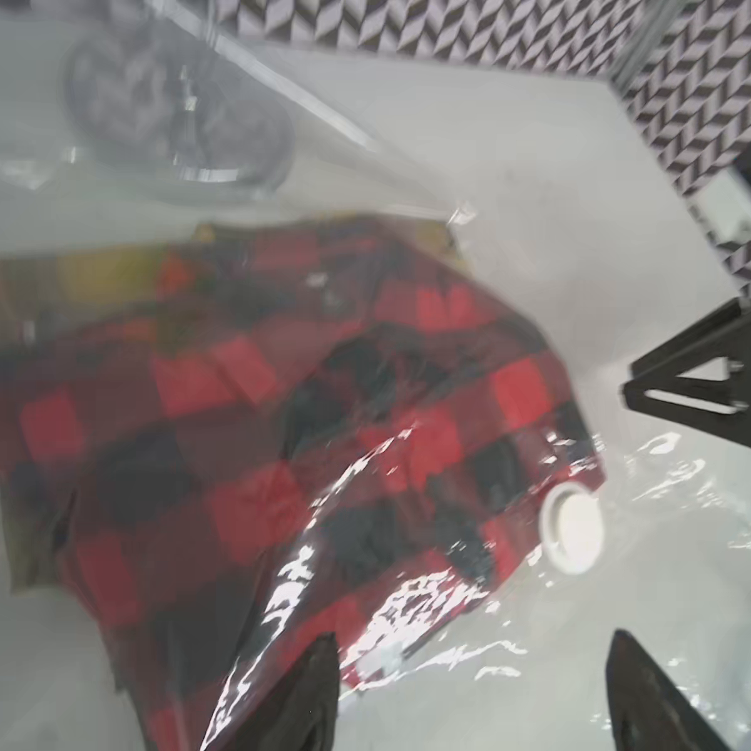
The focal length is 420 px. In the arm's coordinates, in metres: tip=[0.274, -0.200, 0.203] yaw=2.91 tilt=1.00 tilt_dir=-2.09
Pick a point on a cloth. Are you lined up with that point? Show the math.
Cloth: pixel (276, 504)
Spot straight below the gripper: (310, 620)
Error right in the image ≈ -0.033 m
Error up in the image ≈ 0.047 m
Image right, in the arm's axes = (cos(yaw), sin(yaw)) = (cos(2.91), sin(2.91)) = (-0.973, 0.230)
Image up, in the arm's axes = (-sin(yaw), cos(yaw)) = (-0.230, -0.973)
Move = error right · image right + error up · image up = -0.033 · (-0.973, 0.230) + 0.047 · (-0.230, -0.973) = (0.021, -0.053) m
New position = tip + move = (0.274, -0.200) + (0.021, -0.053) = (0.295, -0.253) m
Length of the move = √(0.021² + (-0.053)²) = 0.057 m
Lined up (within 0.02 m)? 0.057 ≥ 0.02, so no
